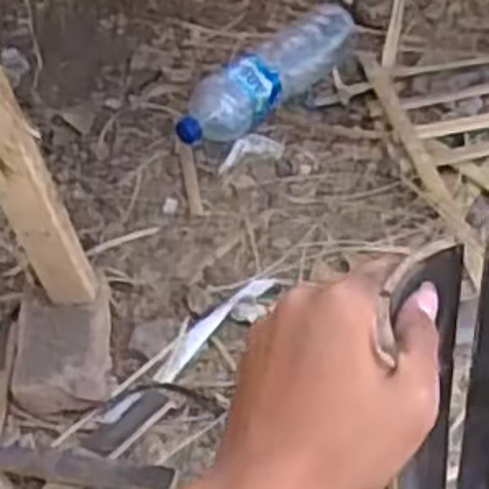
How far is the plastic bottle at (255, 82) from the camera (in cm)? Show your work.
Edges: (177, 136), (356, 24)
True size: about 28.6 cm
Size in the image = sqrt((356 - 177)^2 + (136 - 24)^2) = 211 px
Focal length: about 980 px
Depth = focal length * true size / size in the image = 980 * 28.6 / 211 = 132.8 cm
